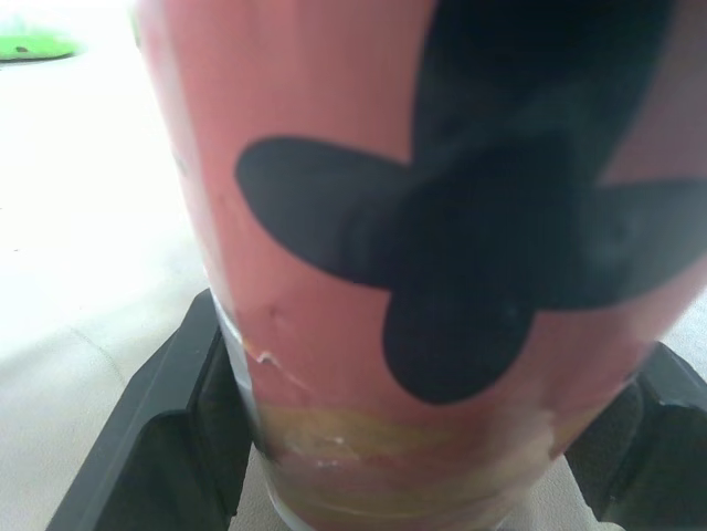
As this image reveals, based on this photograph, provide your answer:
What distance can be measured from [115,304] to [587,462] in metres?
0.120

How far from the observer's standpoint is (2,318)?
115 millimetres

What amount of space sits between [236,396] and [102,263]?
0.096 m

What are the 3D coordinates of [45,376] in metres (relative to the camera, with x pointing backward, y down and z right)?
(-0.103, 0.027, -0.075)

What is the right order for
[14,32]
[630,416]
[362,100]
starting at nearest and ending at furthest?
1. [362,100]
2. [630,416]
3. [14,32]

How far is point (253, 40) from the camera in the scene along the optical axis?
0.039 metres

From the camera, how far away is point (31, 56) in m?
0.343

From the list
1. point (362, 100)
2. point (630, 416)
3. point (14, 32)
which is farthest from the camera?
point (14, 32)

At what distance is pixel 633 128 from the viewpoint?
0.137 feet

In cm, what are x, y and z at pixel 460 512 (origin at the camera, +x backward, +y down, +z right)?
(-6.4, 3.7, 1.5)

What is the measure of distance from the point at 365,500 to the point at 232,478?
2.1 centimetres

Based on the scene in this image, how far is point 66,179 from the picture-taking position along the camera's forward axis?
0.616 ft

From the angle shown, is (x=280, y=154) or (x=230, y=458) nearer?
(x=280, y=154)

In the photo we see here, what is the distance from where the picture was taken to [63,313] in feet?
0.388

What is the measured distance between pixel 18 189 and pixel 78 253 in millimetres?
66

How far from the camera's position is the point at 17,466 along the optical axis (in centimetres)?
8.7

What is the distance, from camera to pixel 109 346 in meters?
0.110

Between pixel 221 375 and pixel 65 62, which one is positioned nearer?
pixel 221 375

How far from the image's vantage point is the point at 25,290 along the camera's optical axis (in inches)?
4.90

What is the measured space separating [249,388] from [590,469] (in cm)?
5.4

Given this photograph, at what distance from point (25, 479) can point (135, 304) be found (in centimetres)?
4.9

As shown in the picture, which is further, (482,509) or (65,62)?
(65,62)

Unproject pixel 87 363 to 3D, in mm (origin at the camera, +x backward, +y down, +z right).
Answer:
(-106, 24, -67)
